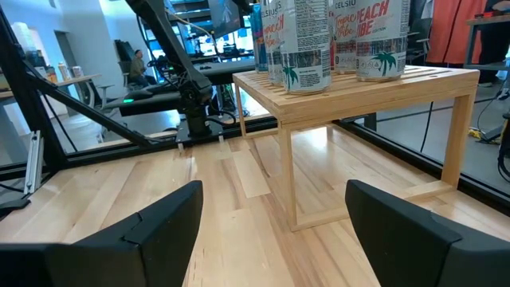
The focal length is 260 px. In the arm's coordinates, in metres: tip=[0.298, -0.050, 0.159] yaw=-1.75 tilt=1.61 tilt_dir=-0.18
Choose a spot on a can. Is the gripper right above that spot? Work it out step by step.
Can: pixel (383, 14)
Going straight down, the gripper lands: below the image
Gap right in the image ≈ 0.145 m
Gap up in the image ≈ 0.218 m
Image right, in the arm's axes = (cos(yaw), sin(yaw)) = (cos(-1.75), sin(-1.75)) = (-0.178, -0.984)
Image up, in the arm's axes = (-sin(yaw), cos(yaw)) = (0.984, -0.178)
Move = gap right × image right + gap up × image up = 0.145 × (-0.178, -0.984) + 0.218 × (0.984, -0.178) = (0.189, -0.181) m
Goal = tip + move = (0.298, -0.050) + (0.189, -0.181) = (0.487, -0.231) m
Length of the move = √(0.189² + (-0.181)²) = 0.262 m
Lined up (within 0.02 m)? 0.262 ≥ 0.02, so no
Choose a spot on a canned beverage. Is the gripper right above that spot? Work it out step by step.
Canned beverage: pixel (344, 35)
Going straight down, the gripper lands: below the image
Gap right in the image ≈ 0.134 m
Gap up in the image ≈ 0.313 m
Image right, in the arm's axes = (cos(yaw), sin(yaw)) = (cos(-1.75), sin(-1.75)) = (-0.178, -0.984)
Image up, in the arm's axes = (-sin(yaw), cos(yaw)) = (0.984, -0.178)
Move = gap right × image right + gap up × image up = 0.134 × (-0.178, -0.984) + 0.313 × (0.984, -0.178) = (0.284, -0.188) m
Goal = tip + move = (0.298, -0.050) + (0.284, -0.188) = (0.582, -0.238) m
Length of the move = √(0.284² + (-0.188)²) = 0.341 m
Lined up (within 0.02 m)? 0.341 ≥ 0.02, so no
